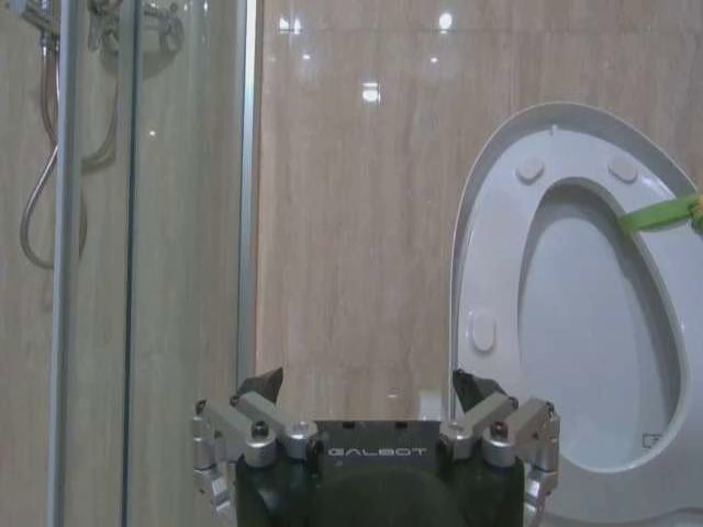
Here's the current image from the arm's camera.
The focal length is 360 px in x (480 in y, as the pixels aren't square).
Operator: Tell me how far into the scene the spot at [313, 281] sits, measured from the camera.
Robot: 78.9 centimeters
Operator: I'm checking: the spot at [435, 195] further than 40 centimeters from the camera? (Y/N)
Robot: Y
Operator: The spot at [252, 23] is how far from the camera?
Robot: 80.6 centimeters
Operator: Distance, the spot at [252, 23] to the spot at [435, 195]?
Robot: 50.8 centimeters
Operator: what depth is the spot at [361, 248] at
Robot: 78.8 centimeters
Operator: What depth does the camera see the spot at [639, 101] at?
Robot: 76.2 centimeters
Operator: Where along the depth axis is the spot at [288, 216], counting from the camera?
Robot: 80.5 centimeters
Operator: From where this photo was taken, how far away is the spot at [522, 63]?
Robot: 79.5 centimeters
